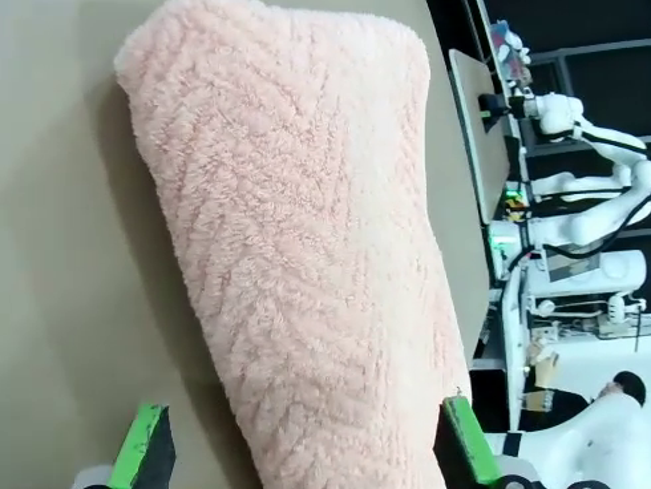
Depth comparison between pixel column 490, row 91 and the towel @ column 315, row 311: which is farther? Looks like pixel column 490, row 91.
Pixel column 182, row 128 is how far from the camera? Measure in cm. 12.4 centimeters from the camera.
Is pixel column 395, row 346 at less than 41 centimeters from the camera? yep
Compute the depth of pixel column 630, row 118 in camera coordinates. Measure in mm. The camera is 3632 millimeters from pixel column 630, row 118.
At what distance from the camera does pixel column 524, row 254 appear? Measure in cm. Roughly 167.0 centimeters.
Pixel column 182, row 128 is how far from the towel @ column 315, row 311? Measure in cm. They're about 6.5 centimeters apart.
